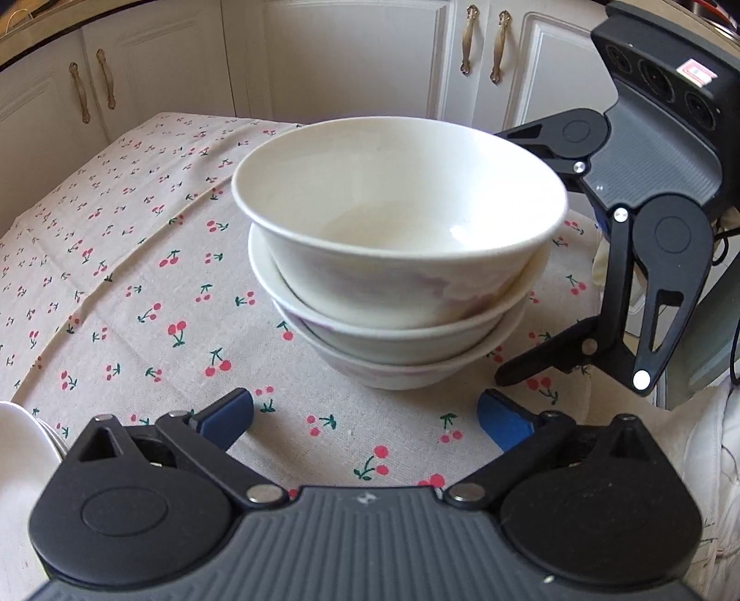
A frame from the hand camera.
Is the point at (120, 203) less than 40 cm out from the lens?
Yes.
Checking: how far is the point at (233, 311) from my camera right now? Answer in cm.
Roughly 18.1 cm.
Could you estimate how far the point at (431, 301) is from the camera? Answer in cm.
Roughly 8.0 cm.
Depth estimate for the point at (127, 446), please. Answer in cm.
Roughly 6.7 cm.
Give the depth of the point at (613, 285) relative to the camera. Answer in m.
Roughly 0.115 m.
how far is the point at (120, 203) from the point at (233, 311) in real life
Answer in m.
Roughly 0.204 m.
